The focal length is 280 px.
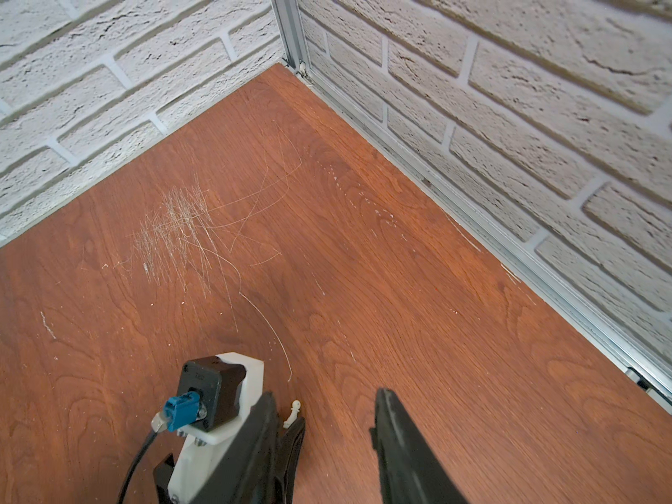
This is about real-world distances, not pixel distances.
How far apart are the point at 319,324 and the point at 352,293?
48 millimetres

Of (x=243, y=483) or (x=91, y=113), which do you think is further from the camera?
(x=91, y=113)

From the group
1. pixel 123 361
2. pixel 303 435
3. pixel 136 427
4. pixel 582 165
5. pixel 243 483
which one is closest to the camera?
pixel 243 483

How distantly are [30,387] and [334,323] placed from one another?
1.228 feet

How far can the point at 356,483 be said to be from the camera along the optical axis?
0.843ft

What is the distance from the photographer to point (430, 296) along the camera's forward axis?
1.030ft

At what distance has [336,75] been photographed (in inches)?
19.27

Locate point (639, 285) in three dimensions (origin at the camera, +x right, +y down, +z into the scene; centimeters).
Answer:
(27.7, 2.9, 26.4)

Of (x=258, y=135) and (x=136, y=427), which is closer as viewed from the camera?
(x=136, y=427)

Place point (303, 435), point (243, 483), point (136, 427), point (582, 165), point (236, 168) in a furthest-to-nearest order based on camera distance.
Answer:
point (236, 168), point (136, 427), point (303, 435), point (582, 165), point (243, 483)

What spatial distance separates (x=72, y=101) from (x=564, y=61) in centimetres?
58.8

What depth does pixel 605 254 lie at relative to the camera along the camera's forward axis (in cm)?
27.3

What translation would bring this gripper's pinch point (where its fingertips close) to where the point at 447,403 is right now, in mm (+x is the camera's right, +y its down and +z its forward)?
(108, 85, 178)

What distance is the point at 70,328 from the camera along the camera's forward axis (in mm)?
355

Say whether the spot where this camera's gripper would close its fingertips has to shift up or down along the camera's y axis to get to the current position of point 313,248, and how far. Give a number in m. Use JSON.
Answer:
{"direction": "up", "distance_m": 0.054}

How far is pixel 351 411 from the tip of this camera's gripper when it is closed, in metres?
0.207

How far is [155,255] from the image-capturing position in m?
0.378

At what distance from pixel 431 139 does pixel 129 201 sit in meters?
0.450

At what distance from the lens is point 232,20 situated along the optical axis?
1.514 ft

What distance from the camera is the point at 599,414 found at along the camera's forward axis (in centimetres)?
25.8

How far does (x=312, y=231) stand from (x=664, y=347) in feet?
1.224

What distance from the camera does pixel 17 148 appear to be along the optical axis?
0.394 meters

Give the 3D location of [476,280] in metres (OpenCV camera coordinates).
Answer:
(0.154, 0.029, 0.314)

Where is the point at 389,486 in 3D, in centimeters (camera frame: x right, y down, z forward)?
(1.5, 6.2, 8.2)

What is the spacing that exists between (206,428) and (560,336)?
32.1 centimetres

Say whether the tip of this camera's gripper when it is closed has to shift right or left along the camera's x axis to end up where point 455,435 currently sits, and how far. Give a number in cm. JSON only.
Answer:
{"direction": "right", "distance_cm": 11.0}
